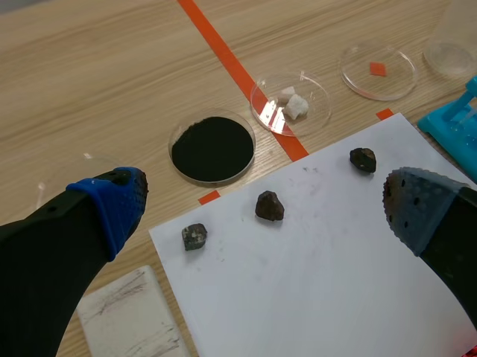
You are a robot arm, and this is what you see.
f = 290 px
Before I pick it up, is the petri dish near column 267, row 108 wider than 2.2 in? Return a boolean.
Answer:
true
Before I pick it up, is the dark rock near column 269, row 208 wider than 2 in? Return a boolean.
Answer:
false
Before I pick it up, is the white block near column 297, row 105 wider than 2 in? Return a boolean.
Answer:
false
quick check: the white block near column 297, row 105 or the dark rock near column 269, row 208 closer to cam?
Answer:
the dark rock
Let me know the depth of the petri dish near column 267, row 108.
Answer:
about 33.2 cm
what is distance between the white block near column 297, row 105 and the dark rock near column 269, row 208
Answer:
about 12.5 cm
